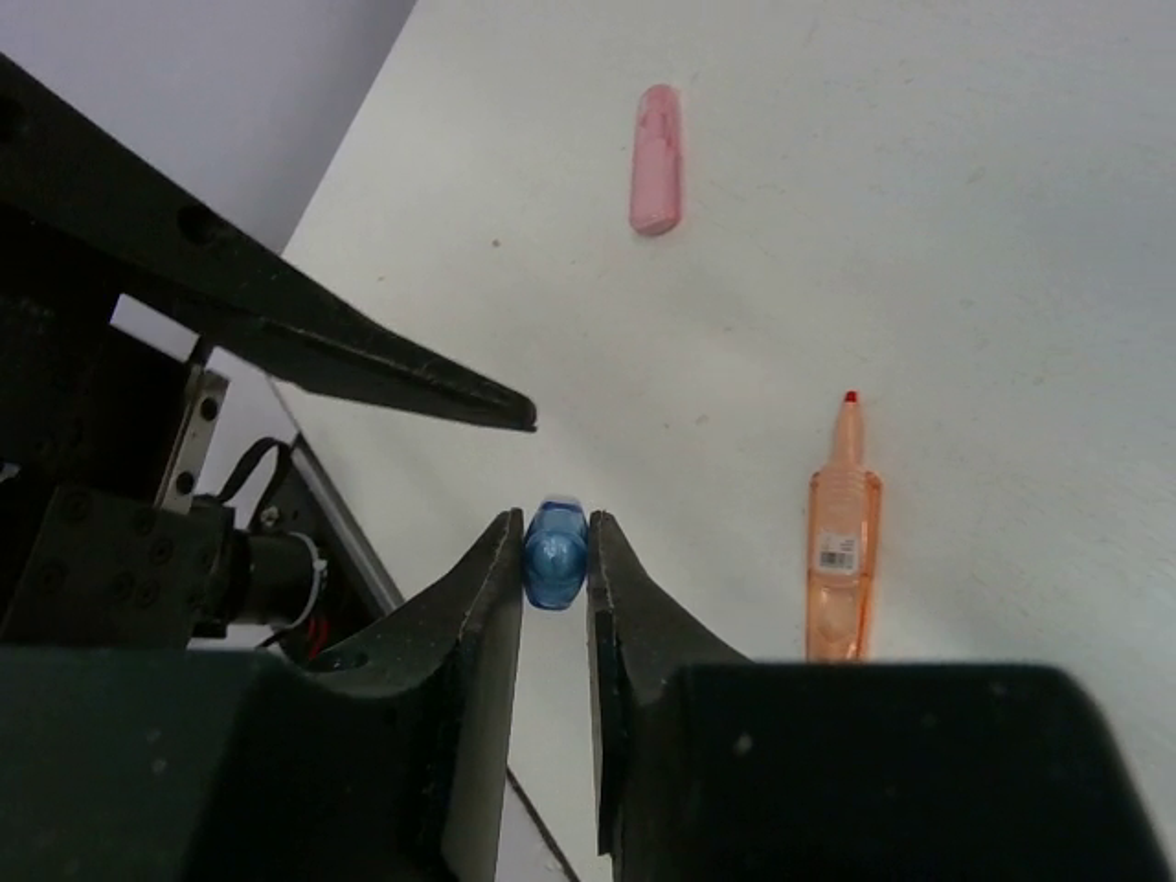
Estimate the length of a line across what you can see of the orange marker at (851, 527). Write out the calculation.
Actual size ≈ 2.5 cm
Edges: (809, 524), (877, 529)
Size in the image = sqrt((877 - 809)^2 + (529 - 524)^2) = 68 px
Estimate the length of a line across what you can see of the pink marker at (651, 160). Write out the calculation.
Actual size ≈ 2.5 cm
Edges: (634, 160), (680, 160)
Size in the image = 680 - 634 = 46 px
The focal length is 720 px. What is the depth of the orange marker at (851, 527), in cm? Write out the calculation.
Depth = focal length * actual size / size in the image = 720 * 2.5 / 68 = 26.5 cm
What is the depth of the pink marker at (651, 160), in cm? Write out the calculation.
Depth = focal length * actual size / size in the image = 720 * 2.5 / 46 = 39.1 cm
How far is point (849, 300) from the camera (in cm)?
31.0
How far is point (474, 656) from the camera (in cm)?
7.9
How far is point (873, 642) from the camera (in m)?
0.277
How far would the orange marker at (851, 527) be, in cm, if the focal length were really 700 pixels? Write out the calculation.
Depth = focal length * actual size / size in the image = 700 * 2.5 / 68 = 25.7 cm
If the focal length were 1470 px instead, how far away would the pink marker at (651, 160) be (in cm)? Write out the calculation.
Depth = focal length * actual size / size in the image = 1470 * 2.5 / 46 = 79.9 cm
